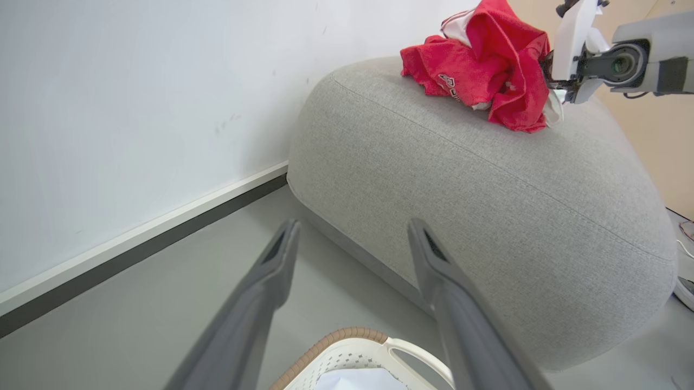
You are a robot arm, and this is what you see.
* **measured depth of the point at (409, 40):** 79.0 cm
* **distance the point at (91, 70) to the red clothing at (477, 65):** 44.2 cm
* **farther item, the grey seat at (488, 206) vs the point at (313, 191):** the point at (313, 191)
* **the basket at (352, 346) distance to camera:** 31.0 cm
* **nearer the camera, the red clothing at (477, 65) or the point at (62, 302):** the red clothing at (477, 65)
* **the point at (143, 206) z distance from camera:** 41.4 cm
